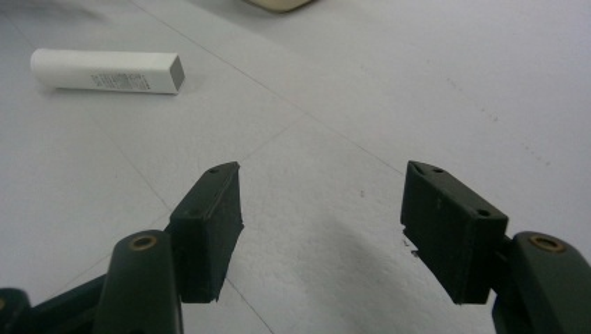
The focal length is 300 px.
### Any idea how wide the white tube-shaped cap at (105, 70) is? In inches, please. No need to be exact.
1

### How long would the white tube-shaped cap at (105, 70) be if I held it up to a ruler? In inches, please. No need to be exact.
4

